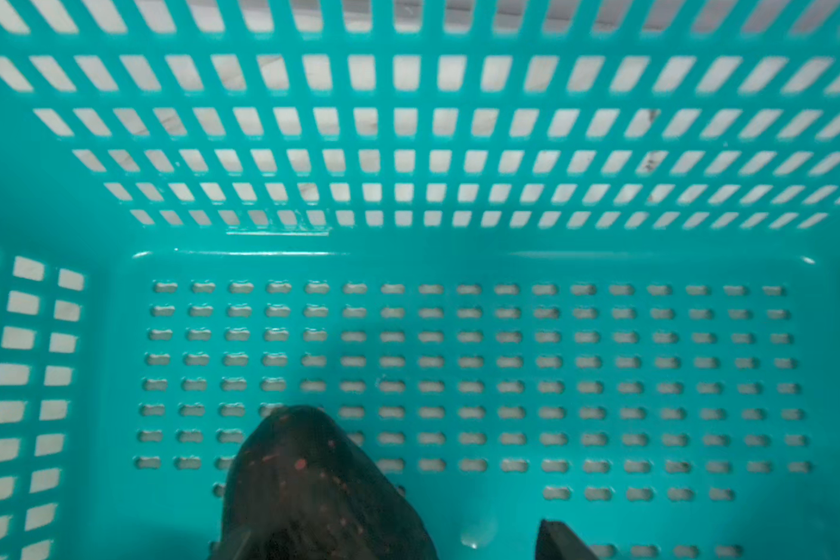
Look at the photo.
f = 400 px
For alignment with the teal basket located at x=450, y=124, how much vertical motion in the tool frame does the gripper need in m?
up 0.08 meters
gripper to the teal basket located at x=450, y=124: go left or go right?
right
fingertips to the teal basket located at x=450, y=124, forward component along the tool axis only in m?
approximately 0.06 meters
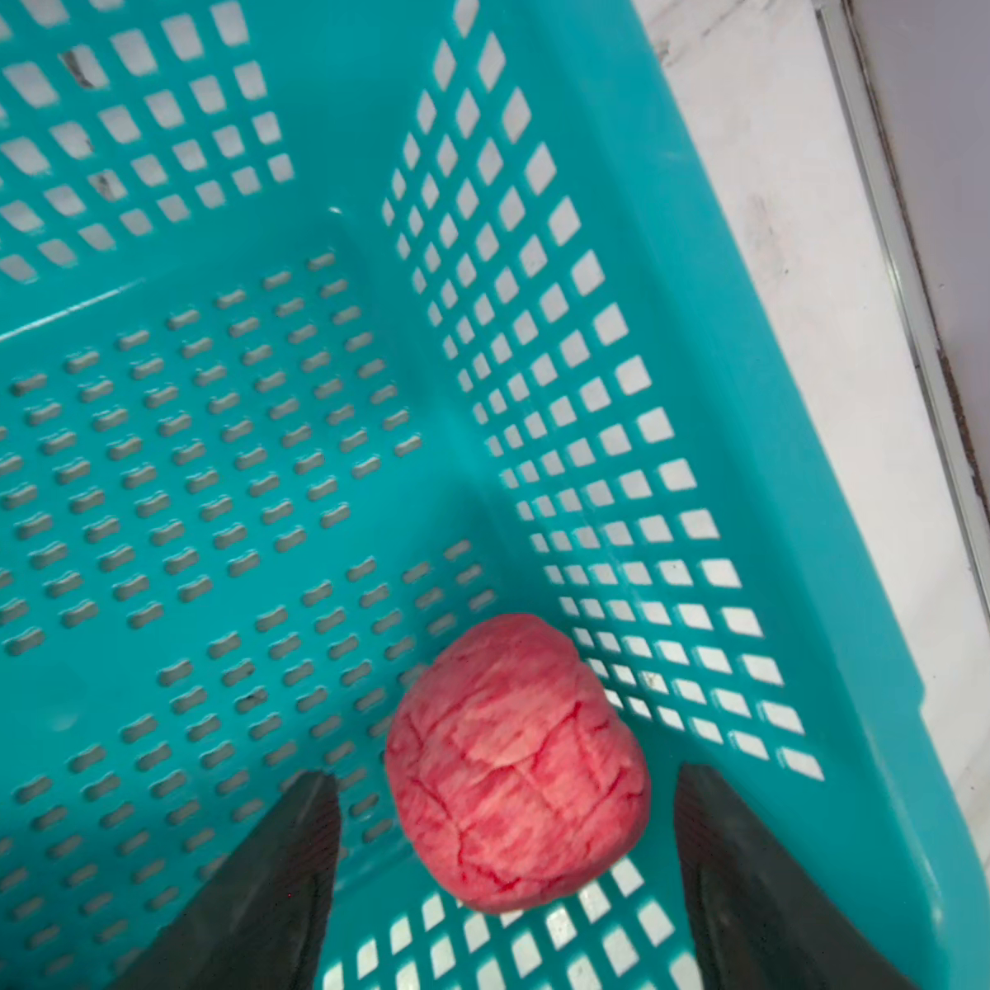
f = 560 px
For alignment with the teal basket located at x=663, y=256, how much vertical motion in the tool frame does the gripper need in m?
up 0.08 meters
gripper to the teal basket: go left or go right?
right
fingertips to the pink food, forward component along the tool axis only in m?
approximately 0.02 meters
